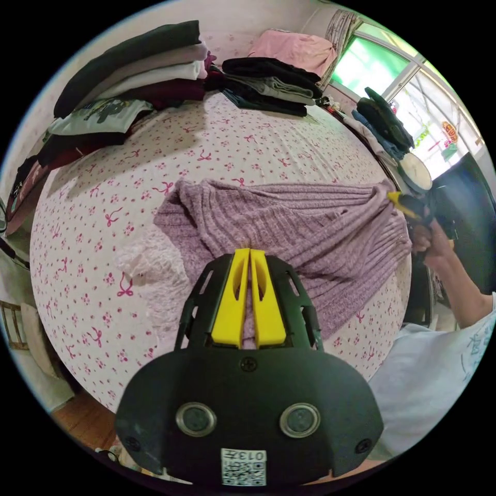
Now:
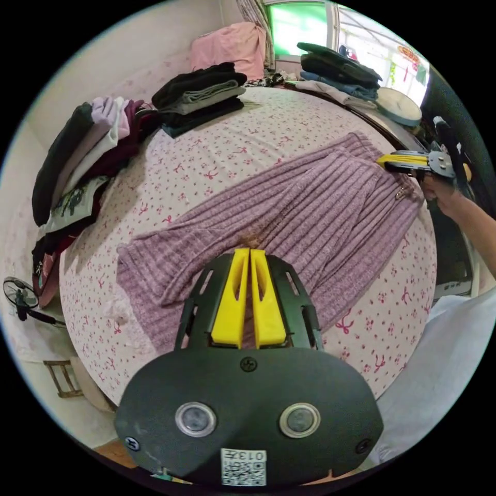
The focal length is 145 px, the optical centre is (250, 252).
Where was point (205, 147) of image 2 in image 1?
[276, 134]
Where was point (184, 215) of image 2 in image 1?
[265, 186]
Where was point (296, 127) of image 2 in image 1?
[344, 158]
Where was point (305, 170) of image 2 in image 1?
[354, 198]
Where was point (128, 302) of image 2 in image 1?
[177, 255]
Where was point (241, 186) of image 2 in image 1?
[315, 187]
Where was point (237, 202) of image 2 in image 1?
[312, 198]
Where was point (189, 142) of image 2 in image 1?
[258, 121]
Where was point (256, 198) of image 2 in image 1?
[325, 203]
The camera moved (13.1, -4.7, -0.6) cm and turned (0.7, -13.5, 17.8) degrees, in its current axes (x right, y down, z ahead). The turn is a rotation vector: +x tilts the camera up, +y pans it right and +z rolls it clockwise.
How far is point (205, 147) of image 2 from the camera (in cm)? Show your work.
Same point in image 1: (276, 134)
Lens distortion: too large to triangulate
Estimated depth ≈ 25.5 cm
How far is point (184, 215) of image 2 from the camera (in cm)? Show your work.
Same point in image 1: (265, 186)
Lens distortion: too large to triangulate
Estimated depth ≈ 19.3 cm
